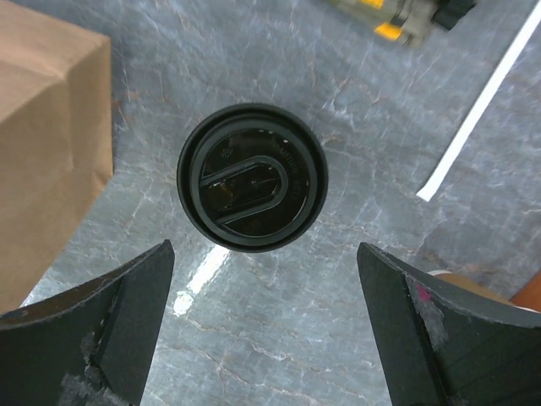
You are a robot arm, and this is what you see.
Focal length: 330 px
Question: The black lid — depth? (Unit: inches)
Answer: Around 7.3 inches

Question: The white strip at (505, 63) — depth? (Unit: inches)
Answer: Around 10.9 inches

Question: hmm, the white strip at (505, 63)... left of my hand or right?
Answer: Right

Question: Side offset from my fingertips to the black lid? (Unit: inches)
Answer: 0.3 inches left

